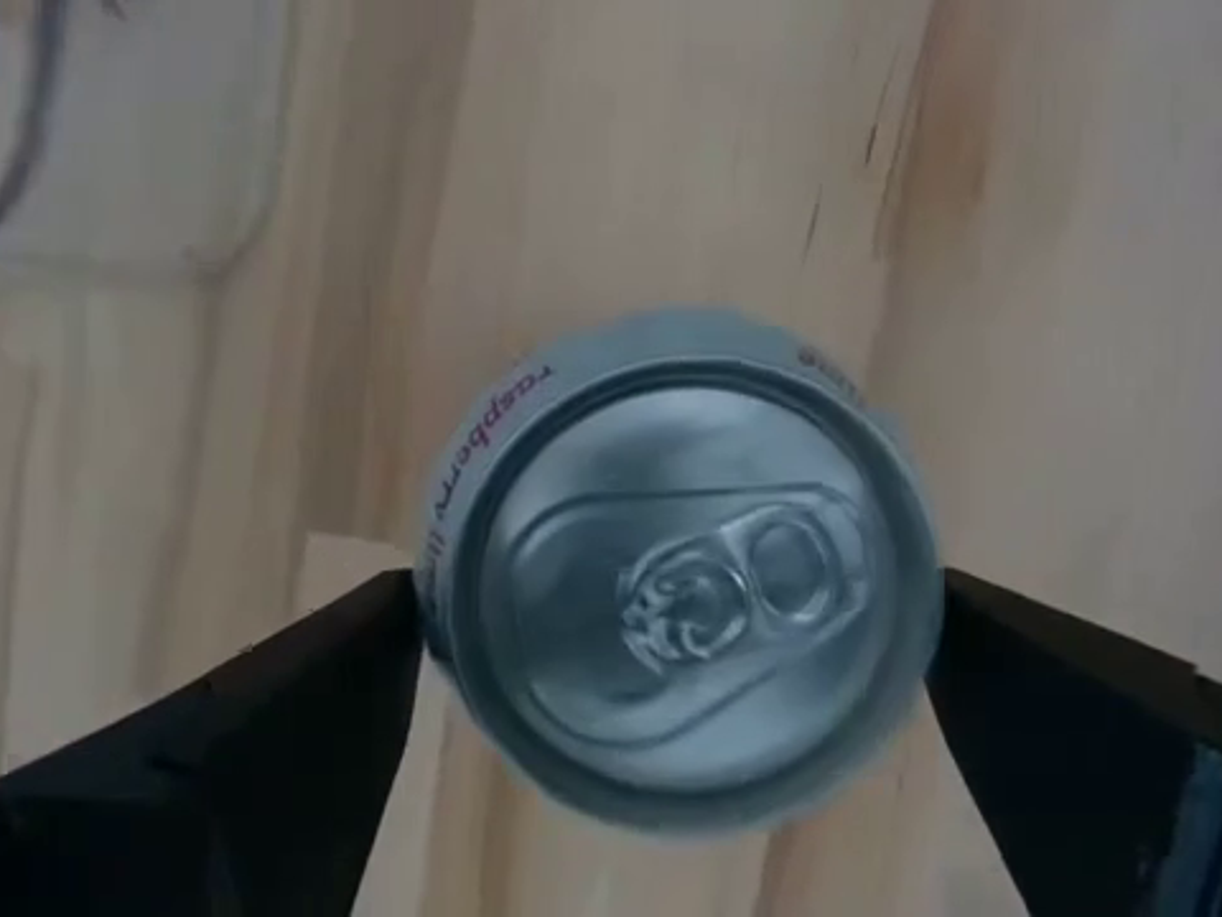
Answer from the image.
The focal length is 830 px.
(1) check: width of the silver-white can < 92mm?
Solution: Yes
(2) Camera-to-silver-white can range (mm)?
Solution: Looks like 90mm.
